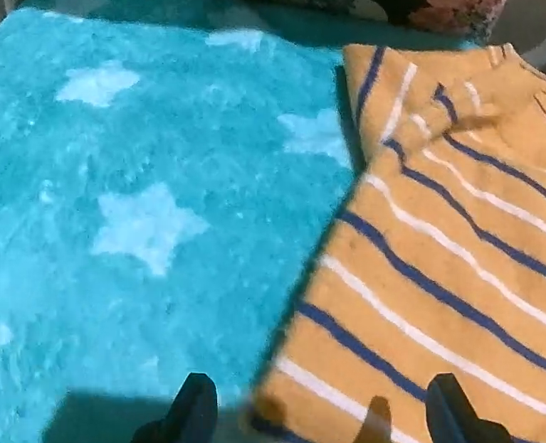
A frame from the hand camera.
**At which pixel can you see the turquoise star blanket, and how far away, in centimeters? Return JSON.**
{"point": [79, 233], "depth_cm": 20.0}

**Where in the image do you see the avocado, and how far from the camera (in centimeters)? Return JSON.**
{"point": null, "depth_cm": null}

